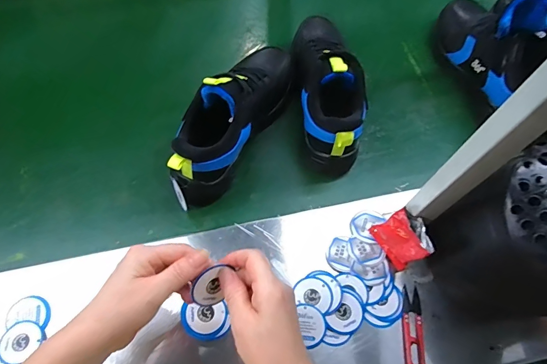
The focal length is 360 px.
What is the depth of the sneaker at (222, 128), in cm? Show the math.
Edges: (287, 51), (179, 203)
Actual size across the line of sight ≈ 27.3 cm
Size in pixels = √((287 − 179)² + (203 − 51)²) = 186 px
Distance from the camera = focal length × actual size / size in pixels = 360 × 27.3 / 186 = 52.8 cm
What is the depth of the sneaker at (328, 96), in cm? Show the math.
Edges: (320, 16), (343, 175)
Actual size across the line of sight ≈ 24.9 cm
Size in pixels = √((343 − 320)² + (175 − 16)²) = 161 px
Distance from the camera = focal length × actual size / size in pixels = 360 × 24.9 / 161 = 55.7 cm
